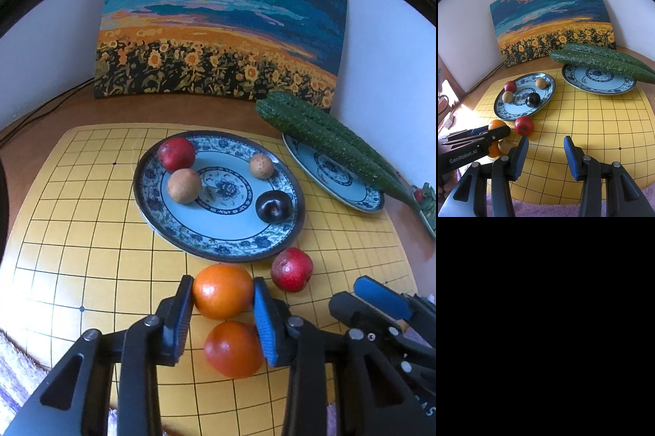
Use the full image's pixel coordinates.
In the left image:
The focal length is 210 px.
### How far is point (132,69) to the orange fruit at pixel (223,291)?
13.9 in

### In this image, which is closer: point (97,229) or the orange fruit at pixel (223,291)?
The orange fruit at pixel (223,291)

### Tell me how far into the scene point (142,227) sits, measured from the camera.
5.7 in

